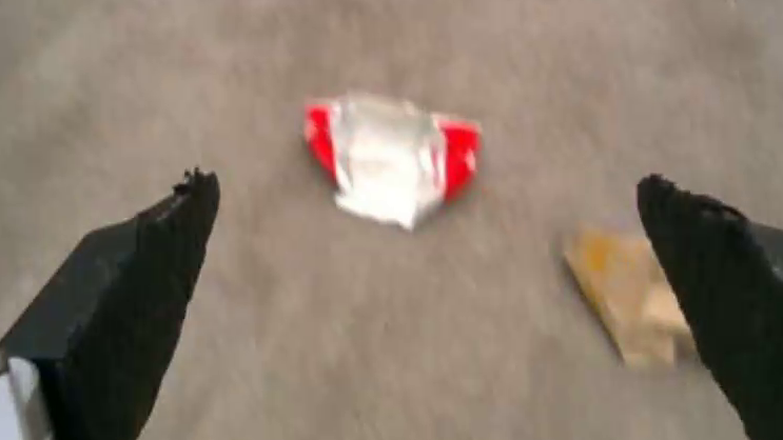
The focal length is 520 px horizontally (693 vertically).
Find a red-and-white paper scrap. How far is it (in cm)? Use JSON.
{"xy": [393, 156], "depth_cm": 42.7}
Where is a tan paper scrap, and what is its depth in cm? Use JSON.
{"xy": [631, 296], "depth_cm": 37.5}
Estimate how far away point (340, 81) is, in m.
0.518
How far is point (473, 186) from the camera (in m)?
0.461
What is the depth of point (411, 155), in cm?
42.5
